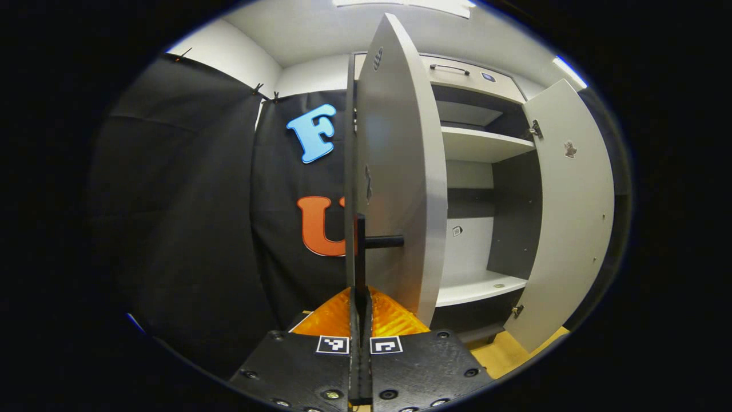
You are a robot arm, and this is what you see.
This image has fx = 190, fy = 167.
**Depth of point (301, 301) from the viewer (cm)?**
79.4 centimetres

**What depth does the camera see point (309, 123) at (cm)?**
77.4 centimetres

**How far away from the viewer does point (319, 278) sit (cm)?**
78.1 centimetres

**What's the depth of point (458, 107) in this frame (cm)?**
42.9 centimetres

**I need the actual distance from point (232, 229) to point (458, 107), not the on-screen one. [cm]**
99.0 centimetres

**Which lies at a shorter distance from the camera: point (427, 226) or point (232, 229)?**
Point (427, 226)

